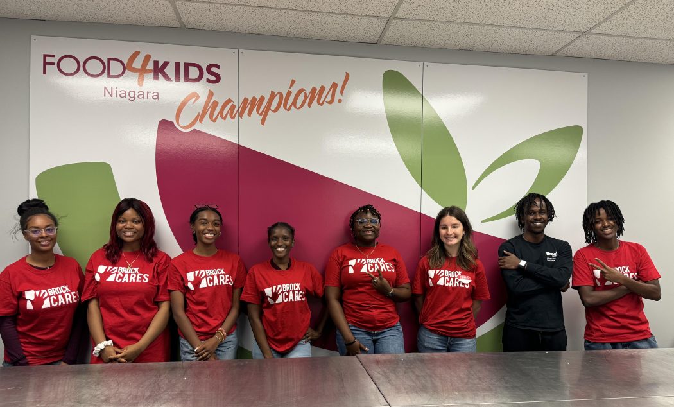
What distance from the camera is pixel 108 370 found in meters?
1.61

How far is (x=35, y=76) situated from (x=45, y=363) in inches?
76.7

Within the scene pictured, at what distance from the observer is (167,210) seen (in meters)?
2.99

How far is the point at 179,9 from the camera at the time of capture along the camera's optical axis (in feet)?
9.05

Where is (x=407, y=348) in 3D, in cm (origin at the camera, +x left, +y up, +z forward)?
(-56, -115, 321)

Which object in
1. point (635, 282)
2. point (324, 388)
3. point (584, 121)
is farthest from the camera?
point (584, 121)

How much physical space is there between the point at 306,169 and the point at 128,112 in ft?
4.44

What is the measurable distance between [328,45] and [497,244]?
210 centimetres

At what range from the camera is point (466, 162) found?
3.32 metres

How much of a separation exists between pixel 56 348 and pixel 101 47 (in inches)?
81.3

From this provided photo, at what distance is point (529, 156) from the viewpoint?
3402 mm

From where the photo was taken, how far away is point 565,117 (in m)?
3.46

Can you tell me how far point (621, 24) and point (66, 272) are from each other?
413 centimetres

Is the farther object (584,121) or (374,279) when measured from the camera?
(584,121)

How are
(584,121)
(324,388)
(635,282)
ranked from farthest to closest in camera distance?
(584,121)
(635,282)
(324,388)

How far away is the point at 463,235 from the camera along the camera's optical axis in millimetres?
3027

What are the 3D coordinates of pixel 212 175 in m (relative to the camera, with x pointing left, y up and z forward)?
(0.92, 0.21, 3.04)

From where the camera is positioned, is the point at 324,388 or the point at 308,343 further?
the point at 308,343

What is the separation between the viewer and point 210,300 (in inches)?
106

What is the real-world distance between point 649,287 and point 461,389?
2253mm

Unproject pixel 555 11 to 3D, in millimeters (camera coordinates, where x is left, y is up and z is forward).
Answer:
(-1455, 1280, 2717)

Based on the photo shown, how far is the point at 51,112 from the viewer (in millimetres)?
2889

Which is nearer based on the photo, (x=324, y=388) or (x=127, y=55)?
(x=324, y=388)
